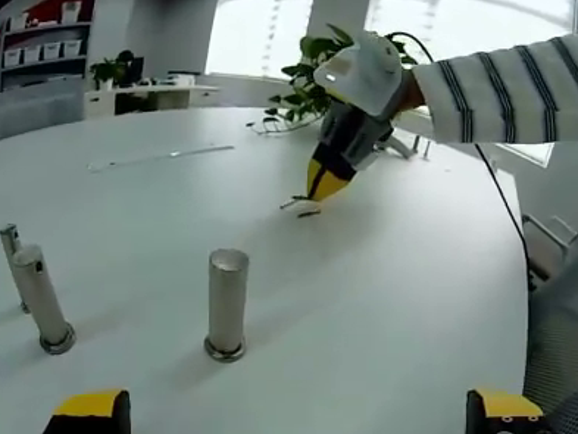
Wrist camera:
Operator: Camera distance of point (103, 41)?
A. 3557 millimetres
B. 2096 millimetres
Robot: A
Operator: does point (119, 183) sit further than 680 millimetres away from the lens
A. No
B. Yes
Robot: A
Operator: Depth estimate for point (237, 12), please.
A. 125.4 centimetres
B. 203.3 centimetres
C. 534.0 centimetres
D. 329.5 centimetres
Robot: D
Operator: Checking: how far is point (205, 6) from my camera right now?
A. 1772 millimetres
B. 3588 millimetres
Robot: B
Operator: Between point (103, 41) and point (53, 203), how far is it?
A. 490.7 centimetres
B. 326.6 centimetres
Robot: A
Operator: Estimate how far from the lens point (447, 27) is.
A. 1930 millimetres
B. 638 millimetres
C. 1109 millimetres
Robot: A
